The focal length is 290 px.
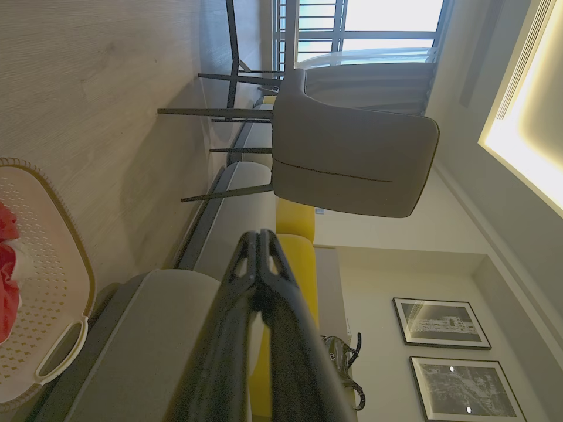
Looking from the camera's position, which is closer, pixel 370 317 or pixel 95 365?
pixel 95 365

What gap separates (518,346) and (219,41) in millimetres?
2993

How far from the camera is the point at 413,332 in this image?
93.48 inches

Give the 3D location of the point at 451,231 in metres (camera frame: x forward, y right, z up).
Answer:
(2.797, 1.613, -0.188)

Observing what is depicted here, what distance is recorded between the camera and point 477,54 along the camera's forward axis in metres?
2.962

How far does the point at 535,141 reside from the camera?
2226 mm

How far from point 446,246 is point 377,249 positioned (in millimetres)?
615

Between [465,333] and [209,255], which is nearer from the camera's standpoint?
[209,255]

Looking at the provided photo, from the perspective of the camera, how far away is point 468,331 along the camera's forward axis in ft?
7.805

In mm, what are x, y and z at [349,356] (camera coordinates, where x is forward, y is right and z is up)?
(2188, 501, -1081)

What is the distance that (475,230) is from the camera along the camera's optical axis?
281.8cm

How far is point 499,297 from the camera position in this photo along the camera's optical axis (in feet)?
7.947

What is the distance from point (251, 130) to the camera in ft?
7.030

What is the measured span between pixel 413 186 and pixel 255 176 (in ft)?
3.210

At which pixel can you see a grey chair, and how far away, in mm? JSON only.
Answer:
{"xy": [349, 159], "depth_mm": 968}

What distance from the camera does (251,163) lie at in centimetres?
185.0

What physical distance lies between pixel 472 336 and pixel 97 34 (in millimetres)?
2970

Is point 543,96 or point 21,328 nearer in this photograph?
point 21,328
